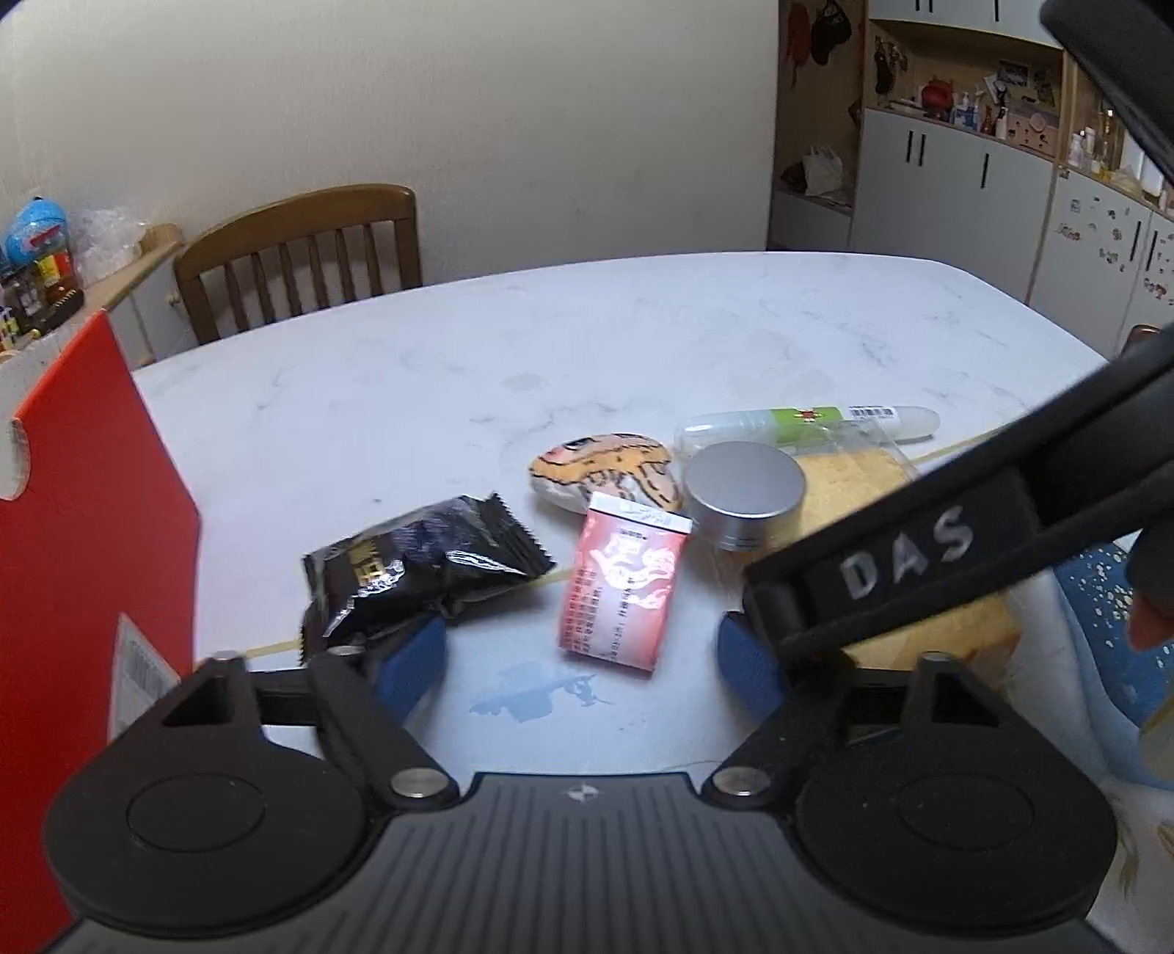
- From the camera's view, which side of the red sachet near <624, 587> should you push, left or right, to slide it away from the black snack packet near <419, 572>? Format: JSON
- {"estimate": "left"}
- If the red sachet near <624, 587> were stacked directly on top of the black snack packet near <419, 572>, which way would the red sachet near <624, 587> have to shift sideways in the image: left or right? Format: JSON
- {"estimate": "left"}
